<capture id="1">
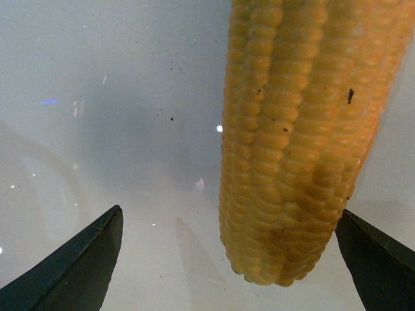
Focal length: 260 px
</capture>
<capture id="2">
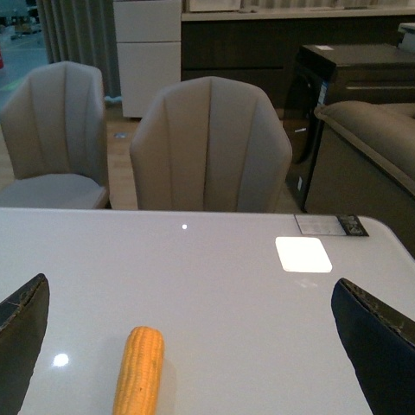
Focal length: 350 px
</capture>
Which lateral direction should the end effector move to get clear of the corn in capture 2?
Right.
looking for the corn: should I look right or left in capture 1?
Right.
